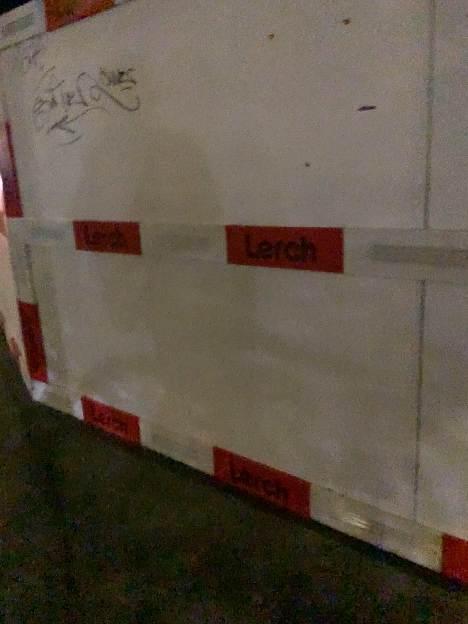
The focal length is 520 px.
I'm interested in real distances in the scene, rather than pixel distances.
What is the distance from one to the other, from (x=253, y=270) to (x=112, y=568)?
1.18 m

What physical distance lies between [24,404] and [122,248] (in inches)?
56.6

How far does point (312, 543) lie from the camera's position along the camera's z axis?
190 centimetres

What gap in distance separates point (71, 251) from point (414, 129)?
1831mm

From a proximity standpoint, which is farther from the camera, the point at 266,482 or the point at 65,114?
the point at 65,114

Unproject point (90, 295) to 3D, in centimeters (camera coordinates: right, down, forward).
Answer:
(-74, -5, 269)

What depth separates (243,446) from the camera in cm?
223

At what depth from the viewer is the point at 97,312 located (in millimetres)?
2689

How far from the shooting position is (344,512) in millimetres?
1941

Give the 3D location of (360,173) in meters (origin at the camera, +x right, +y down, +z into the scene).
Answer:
(0.39, -0.41, 1.61)

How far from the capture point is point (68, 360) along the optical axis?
9.90 feet

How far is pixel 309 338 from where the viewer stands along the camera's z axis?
1886 millimetres

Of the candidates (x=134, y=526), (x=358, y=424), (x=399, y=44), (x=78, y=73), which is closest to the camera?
(x=399, y=44)

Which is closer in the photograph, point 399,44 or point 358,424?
point 399,44

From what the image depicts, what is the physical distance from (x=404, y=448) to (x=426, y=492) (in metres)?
0.15

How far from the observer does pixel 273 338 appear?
6.54 feet

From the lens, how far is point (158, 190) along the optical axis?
220cm

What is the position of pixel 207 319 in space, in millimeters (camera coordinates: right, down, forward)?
(-109, 60, 2201)

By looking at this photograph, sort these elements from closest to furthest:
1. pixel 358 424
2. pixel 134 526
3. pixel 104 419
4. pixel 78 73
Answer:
pixel 358 424
pixel 134 526
pixel 78 73
pixel 104 419

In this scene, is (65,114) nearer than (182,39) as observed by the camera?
No

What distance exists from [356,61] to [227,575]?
5.56 ft

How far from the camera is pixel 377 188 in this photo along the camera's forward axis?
5.21ft

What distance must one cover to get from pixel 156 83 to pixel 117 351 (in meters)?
1.30
